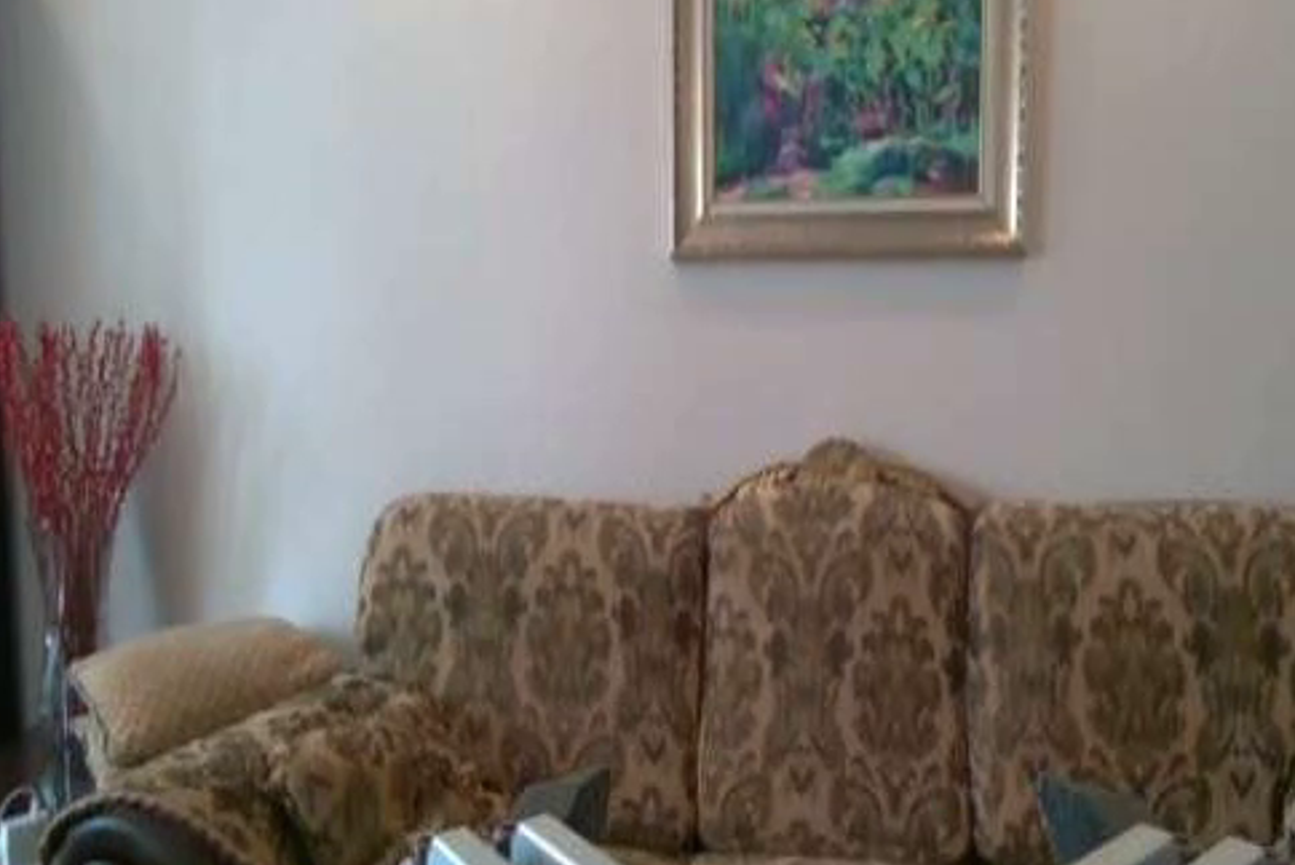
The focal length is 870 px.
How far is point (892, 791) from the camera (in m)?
1.682
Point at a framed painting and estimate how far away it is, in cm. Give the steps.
Pixel: (846, 60)
Edges: (676, 56), (1035, 52)
Span in the image = sqrt((1035 - 676)**2 + (56 - 52)**2) = 359 px
Actual span ~ 80.6 cm
Depth = focal length * actual span / span in the image = 870 * 80.6 / 359 = 195.3 cm
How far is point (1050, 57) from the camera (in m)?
1.938
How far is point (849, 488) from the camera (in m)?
1.803
